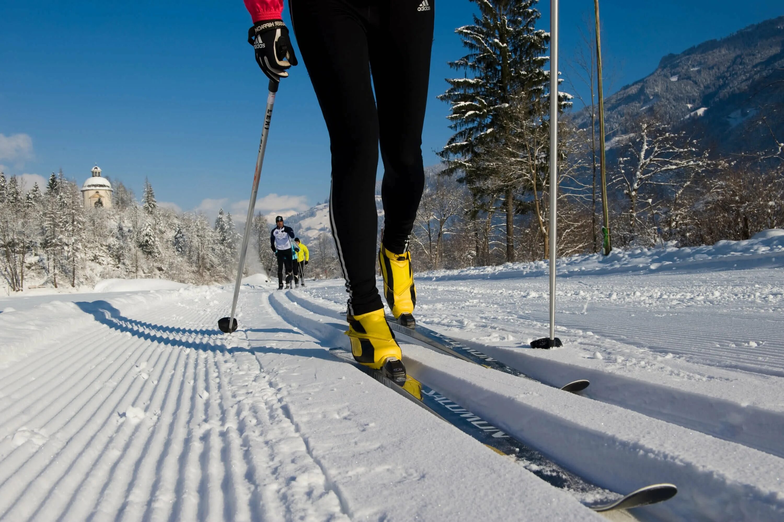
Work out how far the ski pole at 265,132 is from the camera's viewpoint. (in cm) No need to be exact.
186 cm.
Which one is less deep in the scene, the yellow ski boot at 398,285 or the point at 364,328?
The point at 364,328.
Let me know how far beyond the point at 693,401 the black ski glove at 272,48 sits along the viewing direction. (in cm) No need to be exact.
53 cm.
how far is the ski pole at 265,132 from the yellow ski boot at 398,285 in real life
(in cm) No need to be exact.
78 cm.
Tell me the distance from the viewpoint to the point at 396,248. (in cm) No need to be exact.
154 cm.
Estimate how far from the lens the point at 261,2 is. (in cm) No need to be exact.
139 cm.
